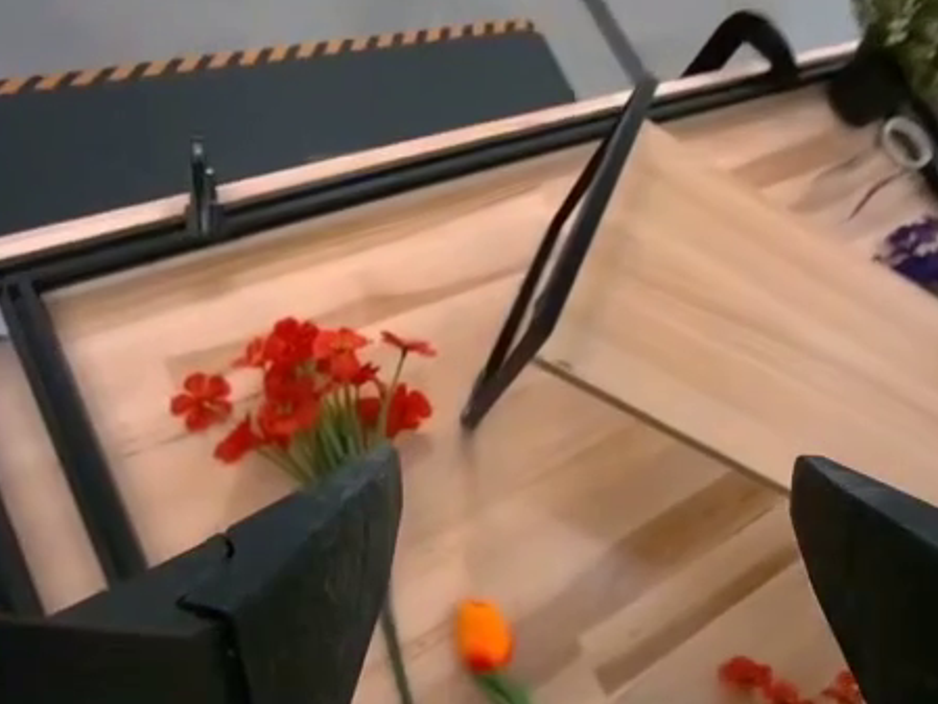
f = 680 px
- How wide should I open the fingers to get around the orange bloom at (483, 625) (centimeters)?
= 3.6
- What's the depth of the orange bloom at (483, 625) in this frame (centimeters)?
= 42.7
